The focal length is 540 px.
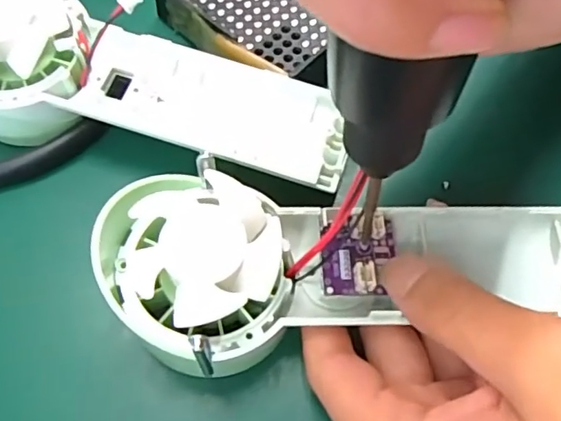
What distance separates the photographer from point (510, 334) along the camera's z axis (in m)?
0.134

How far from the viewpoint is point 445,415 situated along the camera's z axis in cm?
14.2

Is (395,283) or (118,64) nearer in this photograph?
(395,283)

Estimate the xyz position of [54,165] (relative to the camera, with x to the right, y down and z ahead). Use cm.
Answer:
(-9.7, -1.9, 23.1)

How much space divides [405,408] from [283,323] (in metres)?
0.046

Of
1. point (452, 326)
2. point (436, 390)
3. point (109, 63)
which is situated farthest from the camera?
point (109, 63)

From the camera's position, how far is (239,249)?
0.168 metres

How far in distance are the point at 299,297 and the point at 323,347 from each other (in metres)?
0.021

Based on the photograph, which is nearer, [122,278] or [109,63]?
[122,278]

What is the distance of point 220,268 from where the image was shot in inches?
6.50

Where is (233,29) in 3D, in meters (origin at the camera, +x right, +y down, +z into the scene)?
(-0.022, -0.084, 0.253)

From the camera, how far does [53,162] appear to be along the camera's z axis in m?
0.230

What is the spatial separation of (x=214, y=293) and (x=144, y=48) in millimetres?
121

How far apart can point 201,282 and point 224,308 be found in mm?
12

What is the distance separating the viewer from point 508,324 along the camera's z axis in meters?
0.137

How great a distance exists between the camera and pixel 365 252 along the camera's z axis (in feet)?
0.620

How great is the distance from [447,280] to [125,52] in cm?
16.0

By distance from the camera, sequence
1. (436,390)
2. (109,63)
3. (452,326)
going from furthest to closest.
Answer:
(109,63) → (436,390) → (452,326)

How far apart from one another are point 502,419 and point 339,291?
2.52 inches

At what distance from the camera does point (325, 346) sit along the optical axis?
0.178 meters

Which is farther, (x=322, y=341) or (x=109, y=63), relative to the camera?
(x=109, y=63)

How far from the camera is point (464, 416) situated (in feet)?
0.456

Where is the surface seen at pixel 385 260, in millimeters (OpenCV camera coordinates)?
(36, 17, 188)
